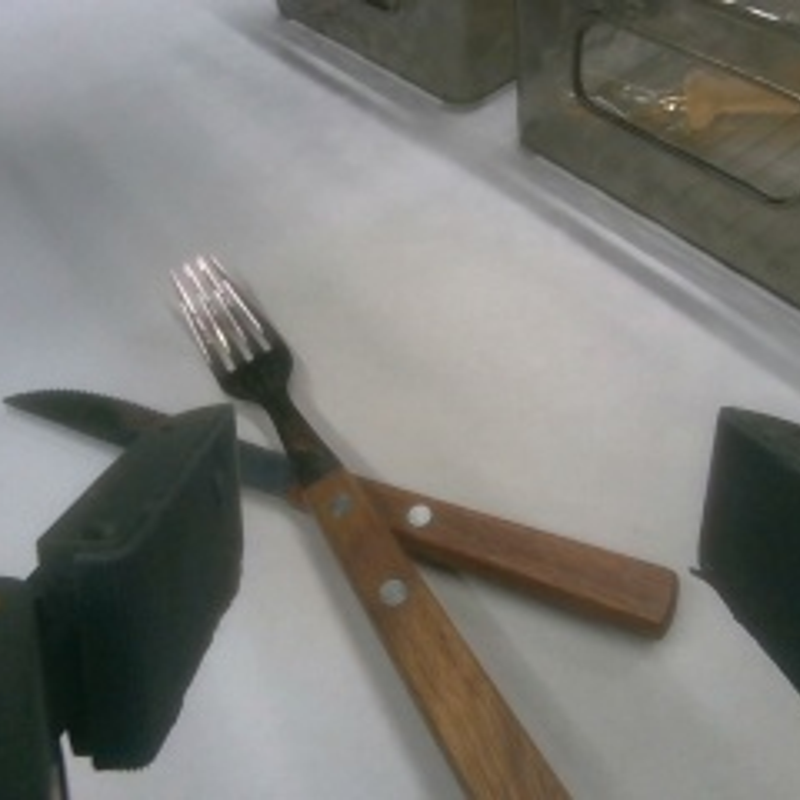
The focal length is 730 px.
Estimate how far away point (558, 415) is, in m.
0.206
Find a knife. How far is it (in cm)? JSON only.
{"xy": [601, 585], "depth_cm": 16.4}
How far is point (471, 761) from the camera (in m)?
0.133
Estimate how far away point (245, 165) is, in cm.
29.6
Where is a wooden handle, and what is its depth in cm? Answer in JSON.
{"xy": [481, 738], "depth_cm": 13.6}
